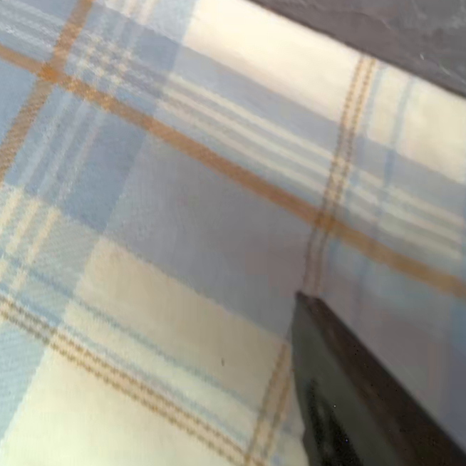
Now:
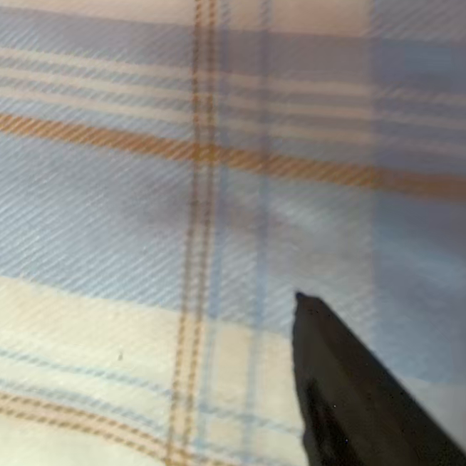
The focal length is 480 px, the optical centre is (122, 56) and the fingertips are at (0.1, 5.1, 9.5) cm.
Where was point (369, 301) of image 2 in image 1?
[438, 383]
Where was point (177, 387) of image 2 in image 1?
[266, 404]
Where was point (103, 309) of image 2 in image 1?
[220, 316]
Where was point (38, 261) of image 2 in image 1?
[172, 256]
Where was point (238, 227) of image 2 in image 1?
[341, 289]
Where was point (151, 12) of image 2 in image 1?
[309, 101]
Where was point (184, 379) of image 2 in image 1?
[274, 399]
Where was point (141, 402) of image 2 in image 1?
[229, 410]
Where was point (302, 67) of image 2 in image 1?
[415, 186]
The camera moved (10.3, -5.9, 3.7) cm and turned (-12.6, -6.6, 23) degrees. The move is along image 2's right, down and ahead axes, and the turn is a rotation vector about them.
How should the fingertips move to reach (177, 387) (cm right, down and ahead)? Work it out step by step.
Match in image 1: (266, 404)
Lens distortion: small
Corrected for the turn = (266, 404) rotated by (12.6, 6.6, -23) degrees = (408, 193)
Parallax in x = 408 - 177 = 231 px
Pixels from centre = 408 - 122 = 286 px
Depth = (focal length × move right - pixels from centre × move ahead) / parallax = (480 × 10.3 - 286 × 3.7) / 231 = (4944 - 1058.2) / 231 = 3885.8 / 231 = 16.8 cm
Right of the camera ≈ 2.0 cm
Down from the camera ≈ 10.8 cm
From the fingertips = (right, down, depth) - fingertips = (2.0, 10.8, 16.8) - (0.1, 5.1, 9.5) = (1.9, 5.7, 7.3) cm
If I closed now, would that point be between the fingertips? no
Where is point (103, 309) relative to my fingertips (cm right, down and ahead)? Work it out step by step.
Match in image 1: (220, 316)
Lens distortion: small
Corrected for the turn = (220, 316) rotated by (12.6, 6.6, -23) degrees = (339, 137)
Parallax in x = 339 - 103 = 236 px
Pixels from centre = 339 - 122 = 217 px
Depth = (focal length × move right - pixels from centre × move ahead) / parallax = (480 × 10.3 - 217 × 3.7) / 236 = (4944 - 802.9) / 236 = 4141.1 / 236 = 17.5 cm
Right of the camera ≈ -0.7 cm
Down from the camera ≈ 8.6 cm
From the fingertips = (right, down, depth) - fingertips = (-0.7, 8.6, 17.5) - (0.1, 5.1, 9.5) = (-0.8, 3.5, 8.0) cm
If I closed now, would that point be between the fingertips? no
